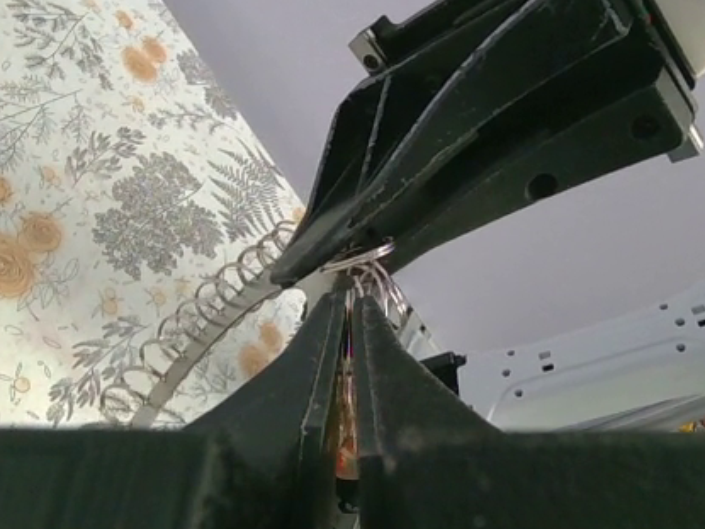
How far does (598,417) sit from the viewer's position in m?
0.447

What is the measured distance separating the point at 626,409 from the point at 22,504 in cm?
45.9

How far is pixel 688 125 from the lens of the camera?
182mm

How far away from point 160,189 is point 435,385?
50.6cm

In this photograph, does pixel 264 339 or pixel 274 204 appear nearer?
pixel 264 339

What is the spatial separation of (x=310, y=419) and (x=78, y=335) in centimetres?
39.2

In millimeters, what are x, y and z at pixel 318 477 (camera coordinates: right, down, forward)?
(-4, 24, 76)

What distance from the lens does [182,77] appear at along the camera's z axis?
0.670 m

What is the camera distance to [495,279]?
0.812 metres

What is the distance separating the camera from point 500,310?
2.708ft

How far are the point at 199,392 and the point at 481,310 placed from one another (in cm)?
43.6

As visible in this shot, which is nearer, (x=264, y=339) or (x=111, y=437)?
(x=111, y=437)

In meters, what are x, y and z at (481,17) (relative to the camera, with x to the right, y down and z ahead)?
(0.038, -0.073, 0.192)

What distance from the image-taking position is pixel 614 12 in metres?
0.167

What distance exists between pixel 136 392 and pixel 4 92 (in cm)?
23.6

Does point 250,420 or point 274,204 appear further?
point 274,204

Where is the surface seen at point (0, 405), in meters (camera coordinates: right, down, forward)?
(-0.195, 0.078, 0.372)

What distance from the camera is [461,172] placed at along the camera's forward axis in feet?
0.654

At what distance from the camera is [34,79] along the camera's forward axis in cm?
50.2

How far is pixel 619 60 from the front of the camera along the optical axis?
0.182 meters

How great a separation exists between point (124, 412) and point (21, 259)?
11.8 cm

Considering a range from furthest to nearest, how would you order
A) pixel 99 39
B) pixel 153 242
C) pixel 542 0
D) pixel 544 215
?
pixel 544 215, pixel 99 39, pixel 153 242, pixel 542 0

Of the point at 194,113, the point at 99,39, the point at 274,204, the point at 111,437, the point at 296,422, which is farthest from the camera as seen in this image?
the point at 274,204
